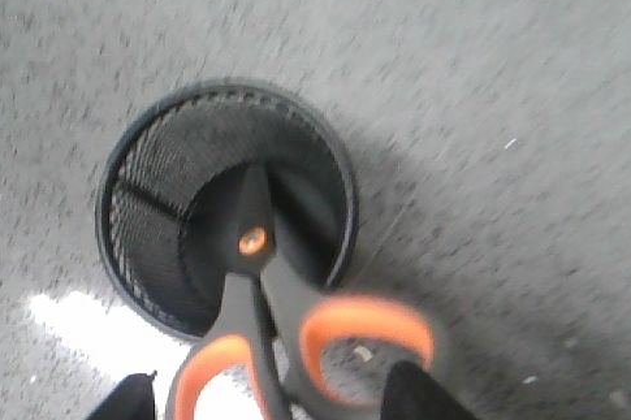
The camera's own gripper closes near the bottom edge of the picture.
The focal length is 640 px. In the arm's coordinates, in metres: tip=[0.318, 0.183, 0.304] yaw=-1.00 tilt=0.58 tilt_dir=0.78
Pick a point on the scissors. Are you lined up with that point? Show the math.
Scissors: pixel (266, 299)
Where the gripper would land: (298, 404)
Offset right in the picture ≈ -0.011 m
Offset up in the picture ≈ 0.029 m
Picture right, in the arm's axes = (cos(yaw), sin(yaw)) = (cos(-1.00), sin(-1.00)) = (0.540, -0.841)
Picture up, in the arm's axes = (-sin(yaw), cos(yaw)) = (0.841, 0.540)
Move = offset right × picture right + offset up × picture up = -0.011 × (0.540, -0.841) + 0.029 × (0.841, 0.540) = (0.018, 0.025) m
New position = tip + move = (0.318, 0.183) + (0.018, 0.025) = (0.336, 0.208) m
Length of the move = √(0.018² + 0.025²) = 0.031 m
Lined up (within 0.02 m)? 0.031 ≥ 0.02, so no
